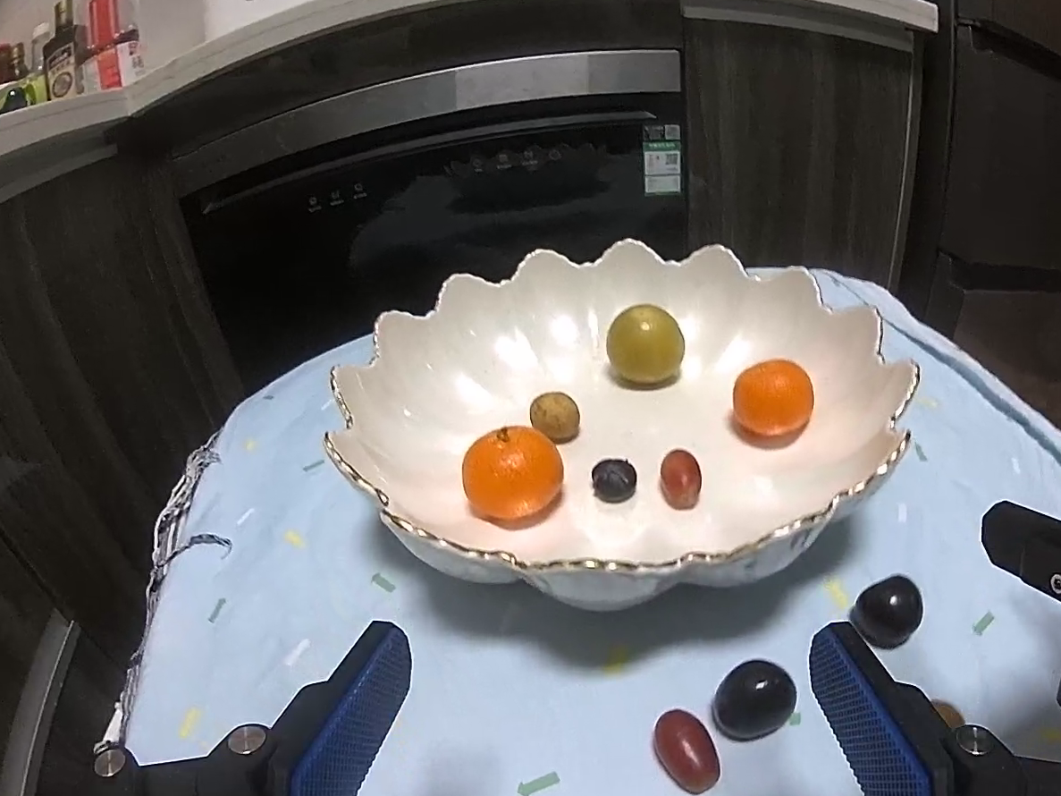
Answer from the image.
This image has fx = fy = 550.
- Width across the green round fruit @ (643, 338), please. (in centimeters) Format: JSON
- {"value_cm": 4.6}
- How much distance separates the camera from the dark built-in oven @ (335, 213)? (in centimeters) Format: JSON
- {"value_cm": 49.5}
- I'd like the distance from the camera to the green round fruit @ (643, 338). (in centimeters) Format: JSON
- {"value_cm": 30.8}
